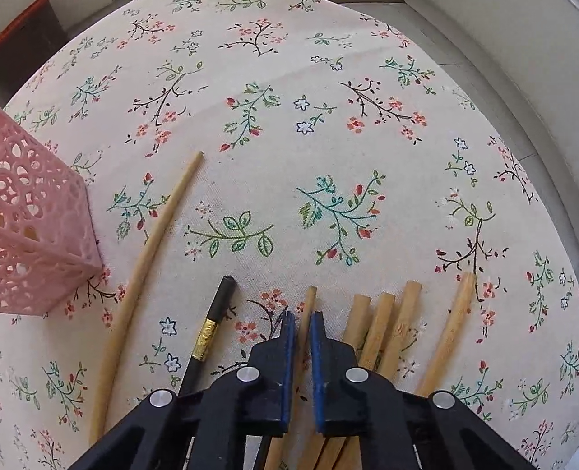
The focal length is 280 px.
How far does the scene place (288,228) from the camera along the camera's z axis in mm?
134

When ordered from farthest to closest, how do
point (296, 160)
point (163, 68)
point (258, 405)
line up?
point (163, 68)
point (296, 160)
point (258, 405)

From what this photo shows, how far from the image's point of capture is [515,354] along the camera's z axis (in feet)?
0.375

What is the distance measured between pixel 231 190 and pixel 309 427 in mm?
123

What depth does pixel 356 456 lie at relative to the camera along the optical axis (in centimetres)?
10.2

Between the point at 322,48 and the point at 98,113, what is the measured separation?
0.170 metres

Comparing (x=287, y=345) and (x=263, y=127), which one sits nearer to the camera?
(x=287, y=345)

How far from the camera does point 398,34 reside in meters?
0.180

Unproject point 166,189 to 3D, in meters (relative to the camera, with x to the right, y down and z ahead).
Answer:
(-0.067, -0.025, 0.139)

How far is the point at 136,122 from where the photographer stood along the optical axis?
152 millimetres

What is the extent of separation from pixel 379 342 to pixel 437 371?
0.039m

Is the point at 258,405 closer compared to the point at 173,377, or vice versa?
the point at 258,405

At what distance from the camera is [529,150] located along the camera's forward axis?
460 mm

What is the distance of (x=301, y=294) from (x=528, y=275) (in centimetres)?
14.6

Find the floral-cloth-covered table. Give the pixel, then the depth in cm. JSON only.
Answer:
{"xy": [350, 149], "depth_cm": 14.5}

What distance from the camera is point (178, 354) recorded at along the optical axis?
0.387 ft

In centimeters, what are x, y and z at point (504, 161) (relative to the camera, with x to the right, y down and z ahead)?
(14.7, -5.5, 14.6)

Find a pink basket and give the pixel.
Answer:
[11, 234]

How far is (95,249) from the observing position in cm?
12.7
